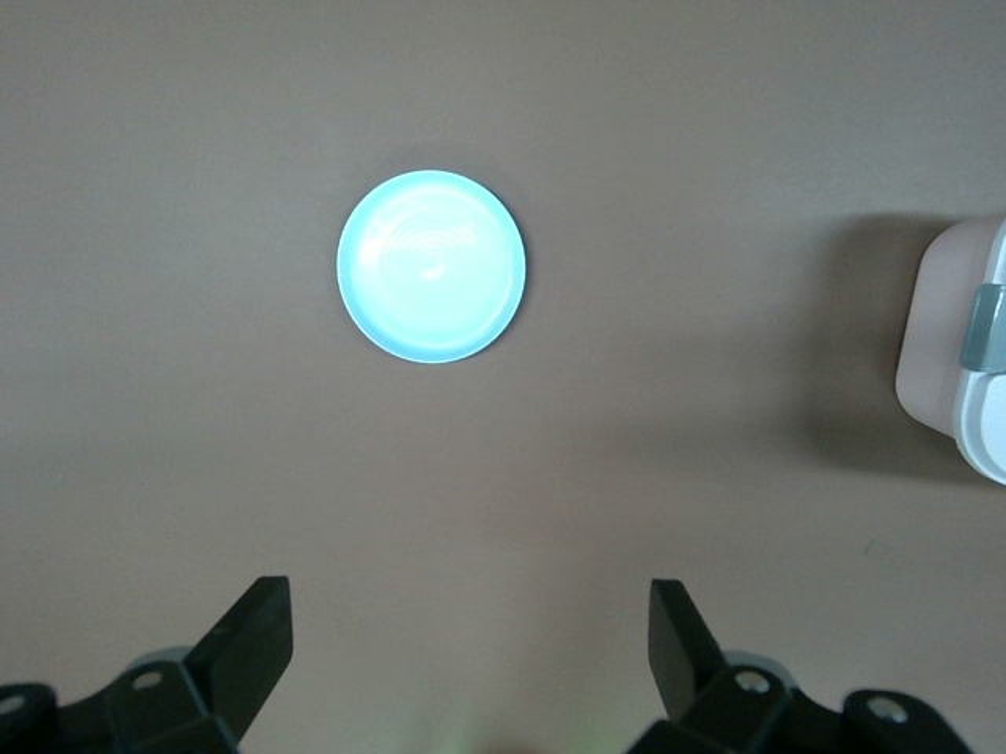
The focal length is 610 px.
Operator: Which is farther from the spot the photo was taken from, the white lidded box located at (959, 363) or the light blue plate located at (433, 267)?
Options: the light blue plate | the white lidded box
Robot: the light blue plate
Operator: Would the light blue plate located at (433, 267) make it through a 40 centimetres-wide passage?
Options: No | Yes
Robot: Yes
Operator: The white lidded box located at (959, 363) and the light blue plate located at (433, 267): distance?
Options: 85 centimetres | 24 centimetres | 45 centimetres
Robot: 45 centimetres
